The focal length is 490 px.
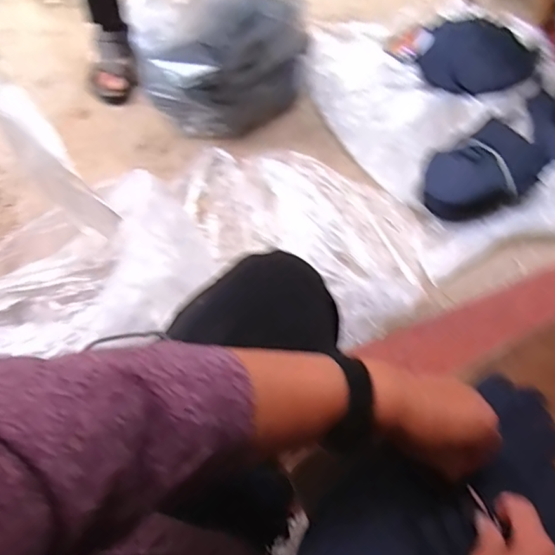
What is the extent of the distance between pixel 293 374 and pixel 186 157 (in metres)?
0.96

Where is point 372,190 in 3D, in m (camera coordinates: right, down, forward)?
(0.214, -0.193, 1.102)

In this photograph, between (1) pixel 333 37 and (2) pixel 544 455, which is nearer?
(2) pixel 544 455

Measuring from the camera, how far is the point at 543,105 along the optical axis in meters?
1.23

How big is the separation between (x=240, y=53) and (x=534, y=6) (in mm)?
905

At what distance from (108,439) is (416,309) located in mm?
772

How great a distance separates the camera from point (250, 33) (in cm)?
100.4

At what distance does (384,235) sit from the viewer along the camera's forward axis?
1018 millimetres

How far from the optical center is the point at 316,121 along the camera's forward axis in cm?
121.1

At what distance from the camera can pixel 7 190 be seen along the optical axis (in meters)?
1.14

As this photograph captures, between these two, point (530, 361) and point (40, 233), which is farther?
point (40, 233)

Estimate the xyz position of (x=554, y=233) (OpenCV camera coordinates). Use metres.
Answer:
(0.578, -0.090, 1.000)

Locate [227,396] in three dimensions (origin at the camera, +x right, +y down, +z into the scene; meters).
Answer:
(-0.029, 0.071, 0.284)

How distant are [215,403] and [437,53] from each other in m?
1.28

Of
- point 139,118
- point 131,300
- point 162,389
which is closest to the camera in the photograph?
point 162,389

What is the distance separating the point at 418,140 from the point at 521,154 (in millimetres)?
229

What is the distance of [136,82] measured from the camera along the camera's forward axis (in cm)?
122.8

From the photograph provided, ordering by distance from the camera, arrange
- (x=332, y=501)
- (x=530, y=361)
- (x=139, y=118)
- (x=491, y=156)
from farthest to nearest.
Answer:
(x=139, y=118)
(x=491, y=156)
(x=530, y=361)
(x=332, y=501)

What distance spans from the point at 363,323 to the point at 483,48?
88.0 centimetres

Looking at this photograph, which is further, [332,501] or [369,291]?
[369,291]

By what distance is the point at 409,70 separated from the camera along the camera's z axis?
1.27m

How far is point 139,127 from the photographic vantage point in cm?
118.6

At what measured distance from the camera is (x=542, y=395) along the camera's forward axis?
445mm
